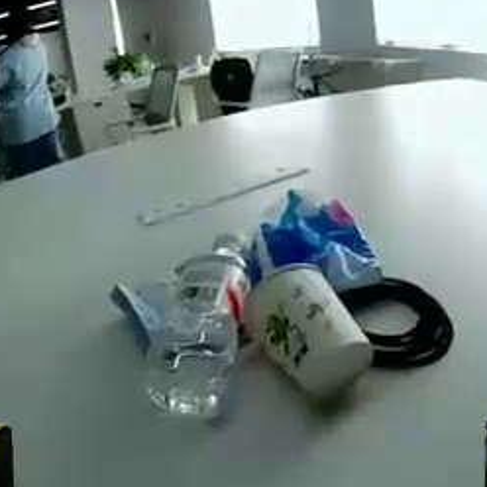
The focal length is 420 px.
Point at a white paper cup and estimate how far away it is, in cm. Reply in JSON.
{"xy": [303, 324], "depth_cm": 26.6}
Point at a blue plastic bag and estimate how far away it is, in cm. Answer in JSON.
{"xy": [303, 220], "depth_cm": 41.3}
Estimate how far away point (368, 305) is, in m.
0.356
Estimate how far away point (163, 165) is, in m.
0.826
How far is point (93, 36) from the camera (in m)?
4.877
